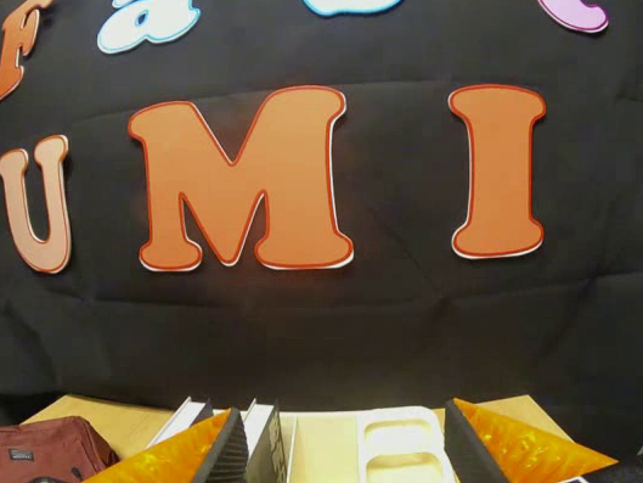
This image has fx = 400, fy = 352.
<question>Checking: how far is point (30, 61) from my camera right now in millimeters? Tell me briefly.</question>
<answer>Roughly 538 mm from the viewpoint.</answer>
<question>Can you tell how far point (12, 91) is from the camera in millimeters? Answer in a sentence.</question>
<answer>It's about 556 mm away.</answer>
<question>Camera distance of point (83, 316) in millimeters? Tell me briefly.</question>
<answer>675 mm from the camera.</answer>
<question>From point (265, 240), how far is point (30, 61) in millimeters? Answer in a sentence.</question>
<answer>The distance is about 647 mm.</answer>
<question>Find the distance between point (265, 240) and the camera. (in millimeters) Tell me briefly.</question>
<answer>About 602 mm.</answer>
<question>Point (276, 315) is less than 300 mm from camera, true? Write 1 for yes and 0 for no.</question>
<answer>0</answer>
